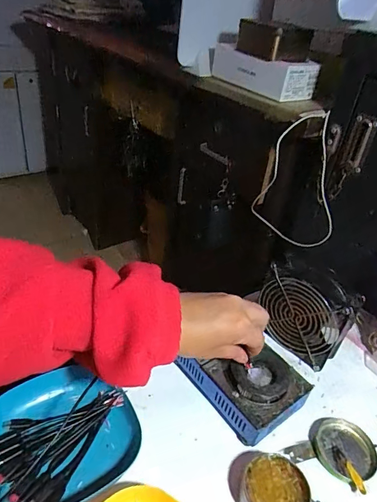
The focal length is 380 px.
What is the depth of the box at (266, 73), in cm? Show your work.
Edges: (212, 64), (315, 86)
Real span ≈ 18.4 cm
Apparent span = √((315 - 212)² + (86 - 64)²) = 105 px
Distance = focal length · real span / apparent span = 380 · 18.4 / 105 = 66.6 cm
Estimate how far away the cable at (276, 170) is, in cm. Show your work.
Edges: (306, 114), (310, 248)
Real span ≈ 22.7 cm
Apparent span = √((310 - 306)² + (248 - 114)²) = 134 px
Distance = focal length · real span / apparent span = 380 · 22.7 / 134 = 64.4 cm
